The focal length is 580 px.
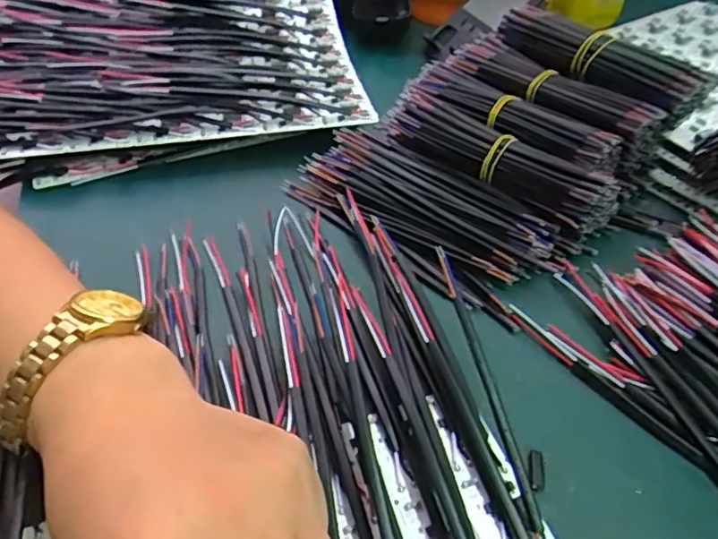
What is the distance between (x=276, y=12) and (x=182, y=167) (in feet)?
0.64

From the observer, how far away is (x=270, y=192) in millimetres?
365

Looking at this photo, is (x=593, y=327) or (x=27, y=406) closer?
(x=27, y=406)

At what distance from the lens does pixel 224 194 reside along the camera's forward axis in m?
0.37

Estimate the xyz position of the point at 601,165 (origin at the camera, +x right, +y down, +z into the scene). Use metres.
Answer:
(0.138, -0.059, 0.329)

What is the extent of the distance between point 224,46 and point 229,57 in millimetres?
14

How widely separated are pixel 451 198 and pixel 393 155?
55 mm

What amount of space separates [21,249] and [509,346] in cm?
23.3

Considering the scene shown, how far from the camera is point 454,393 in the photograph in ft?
0.83

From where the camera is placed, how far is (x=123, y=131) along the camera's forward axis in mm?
372

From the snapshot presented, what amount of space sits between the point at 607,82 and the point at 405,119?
126 millimetres

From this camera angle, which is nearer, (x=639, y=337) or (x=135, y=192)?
(x=639, y=337)

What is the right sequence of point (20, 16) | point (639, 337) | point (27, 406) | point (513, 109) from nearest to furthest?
point (27, 406) → point (639, 337) → point (513, 109) → point (20, 16)

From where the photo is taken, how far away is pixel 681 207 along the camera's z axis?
0.36 meters

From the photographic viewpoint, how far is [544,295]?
1.010 feet

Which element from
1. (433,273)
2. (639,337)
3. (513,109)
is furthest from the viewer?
(513,109)

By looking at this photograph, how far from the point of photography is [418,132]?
14.63 inches

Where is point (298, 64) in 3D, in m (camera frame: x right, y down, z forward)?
(-0.047, -0.160, 0.449)

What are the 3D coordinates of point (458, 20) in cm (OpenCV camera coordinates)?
(8.7, -21.8, 50.5)

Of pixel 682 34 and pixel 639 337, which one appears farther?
pixel 682 34

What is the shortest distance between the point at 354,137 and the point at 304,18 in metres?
0.18

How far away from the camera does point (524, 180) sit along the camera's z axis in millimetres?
330

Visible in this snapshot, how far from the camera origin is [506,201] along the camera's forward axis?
335mm
